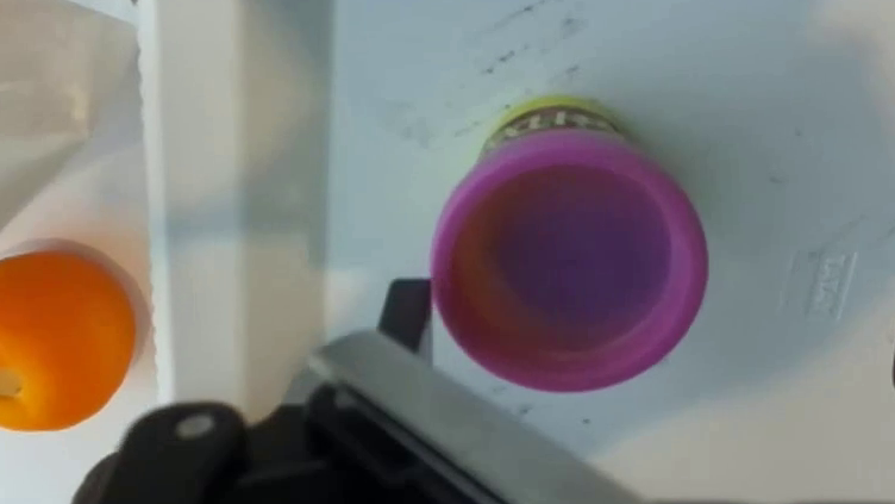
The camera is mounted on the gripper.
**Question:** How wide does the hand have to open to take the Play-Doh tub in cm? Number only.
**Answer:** 5.1

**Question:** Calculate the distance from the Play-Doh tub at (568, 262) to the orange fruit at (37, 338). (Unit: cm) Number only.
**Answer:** 27.7

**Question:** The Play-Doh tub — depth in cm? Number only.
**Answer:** 16.6

